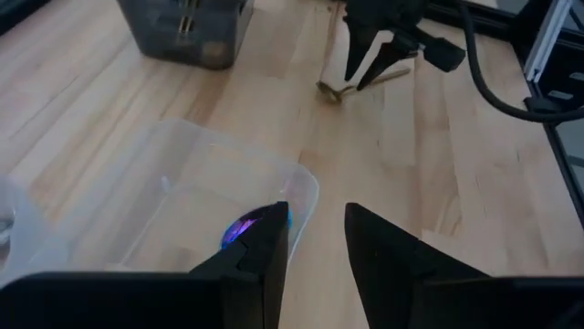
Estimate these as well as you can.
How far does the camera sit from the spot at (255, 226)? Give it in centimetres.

Maybe 8 centimetres.

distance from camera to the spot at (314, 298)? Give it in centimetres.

Looks like 25 centimetres.

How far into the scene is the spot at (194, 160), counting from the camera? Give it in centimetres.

The camera is 30 centimetres from the spot at (194, 160).

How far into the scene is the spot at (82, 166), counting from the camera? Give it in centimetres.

It's 28 centimetres away.

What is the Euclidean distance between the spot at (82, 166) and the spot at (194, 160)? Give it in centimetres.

Close to 10 centimetres.

